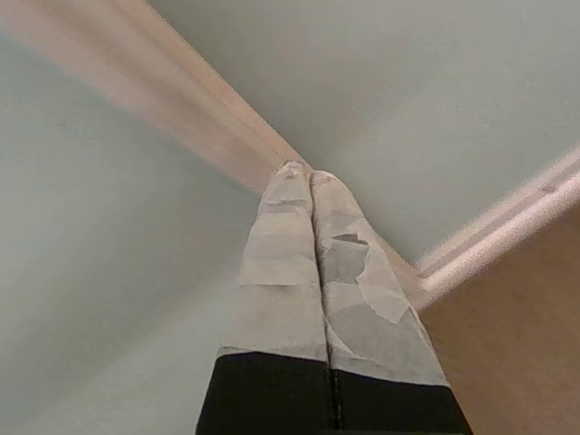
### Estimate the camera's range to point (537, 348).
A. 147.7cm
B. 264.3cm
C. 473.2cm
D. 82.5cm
D. 82.5cm

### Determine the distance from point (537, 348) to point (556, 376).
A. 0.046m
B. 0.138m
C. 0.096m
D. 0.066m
A. 0.046m

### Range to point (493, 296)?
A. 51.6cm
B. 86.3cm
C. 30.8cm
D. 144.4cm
B. 86.3cm

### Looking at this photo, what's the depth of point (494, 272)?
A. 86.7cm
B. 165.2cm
A. 86.7cm

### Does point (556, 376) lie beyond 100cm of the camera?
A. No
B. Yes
A. No

